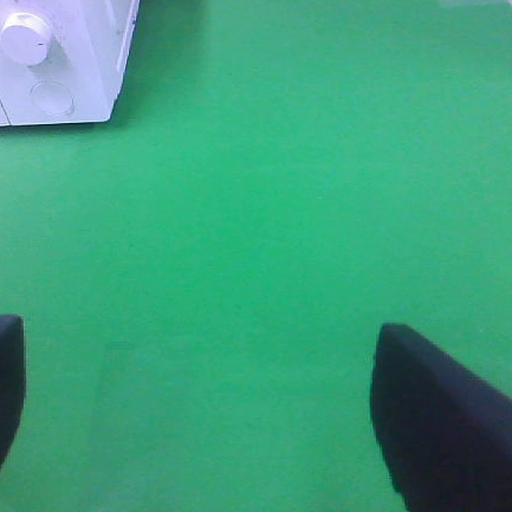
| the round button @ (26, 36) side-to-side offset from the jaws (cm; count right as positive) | -12.4 |
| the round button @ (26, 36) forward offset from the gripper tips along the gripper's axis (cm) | 35.8 |
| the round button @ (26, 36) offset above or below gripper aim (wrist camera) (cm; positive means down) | -3.3 |
